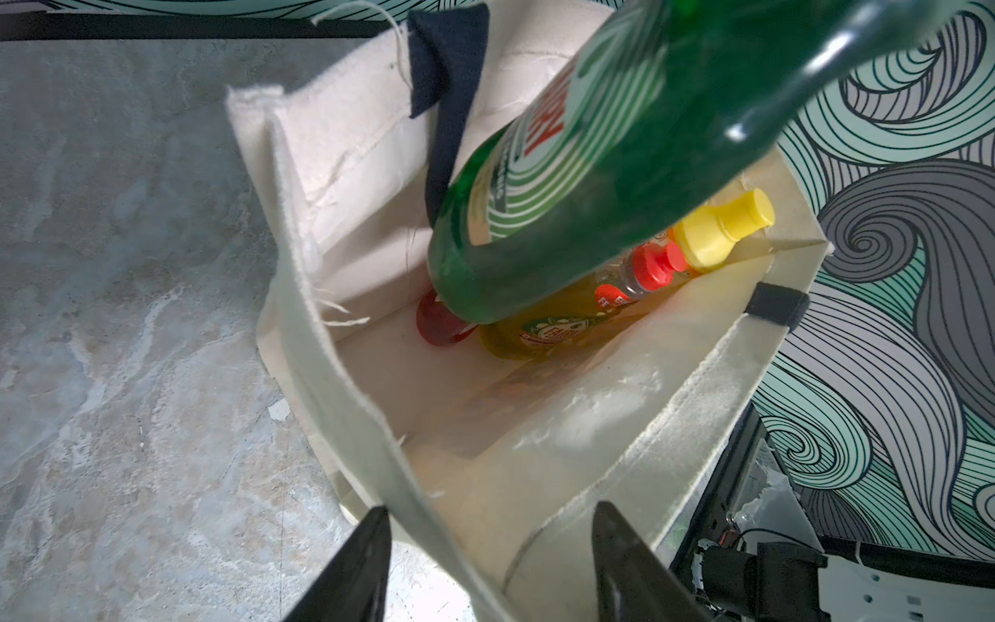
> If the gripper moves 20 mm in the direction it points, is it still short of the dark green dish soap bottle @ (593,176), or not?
Yep
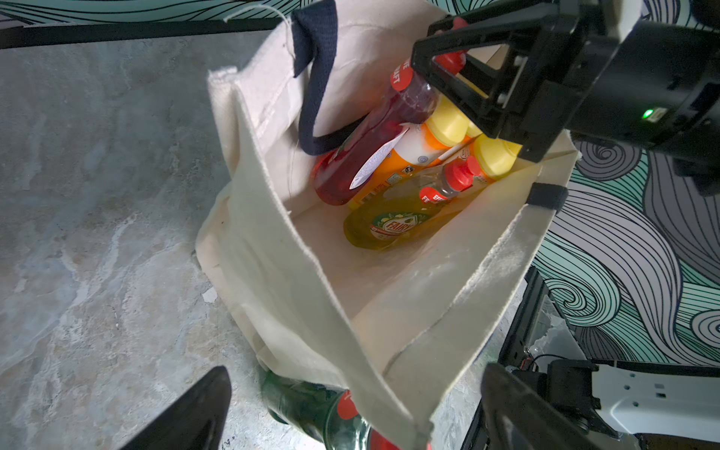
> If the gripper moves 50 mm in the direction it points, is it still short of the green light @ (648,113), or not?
Yep
